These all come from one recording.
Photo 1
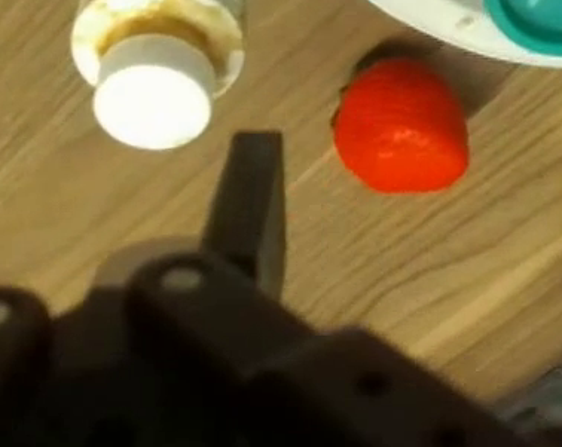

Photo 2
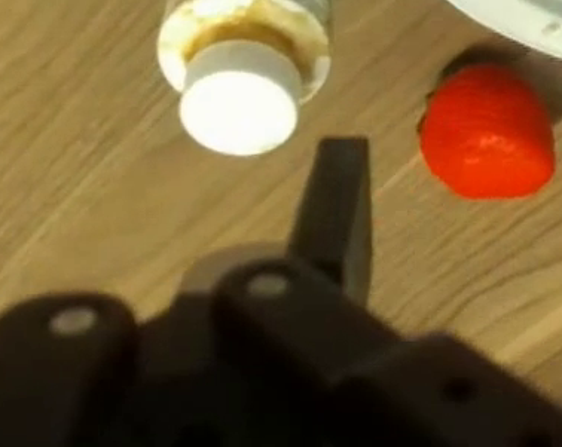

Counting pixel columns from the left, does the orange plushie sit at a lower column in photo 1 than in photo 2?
yes
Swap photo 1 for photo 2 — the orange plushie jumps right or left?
right
